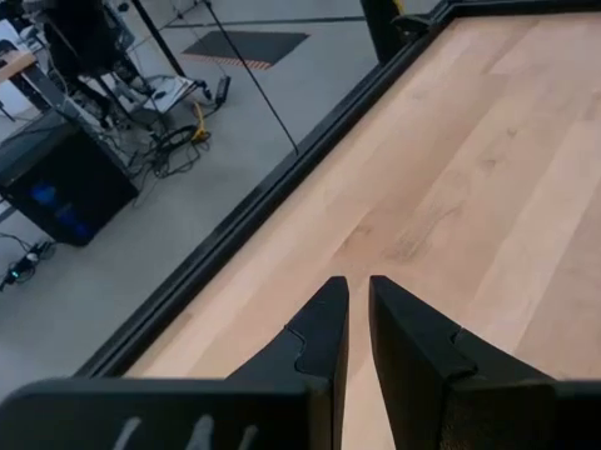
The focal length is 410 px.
In a straight line, how far is the black frame rail at (123, 349) from the fingertips?
=> Around 0.380 metres, I'd say.
